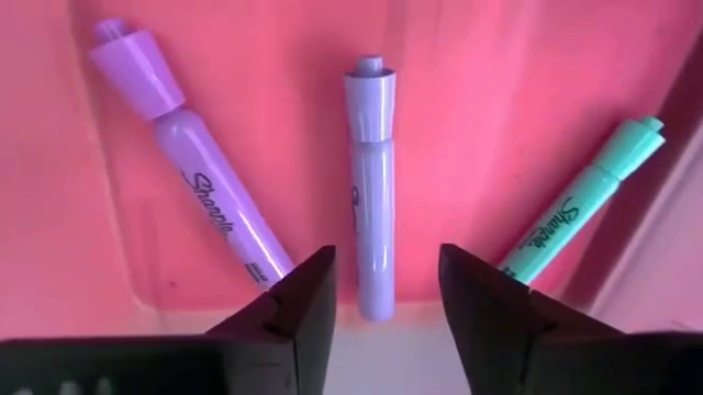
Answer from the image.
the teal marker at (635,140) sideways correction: 108 mm right
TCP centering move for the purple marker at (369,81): 7 mm left / 50 mm up
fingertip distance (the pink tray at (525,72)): 96 mm
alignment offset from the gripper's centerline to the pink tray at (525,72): 57 mm right / 53 mm up
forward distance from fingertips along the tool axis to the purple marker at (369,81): 30 mm
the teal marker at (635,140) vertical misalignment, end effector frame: 25 mm up
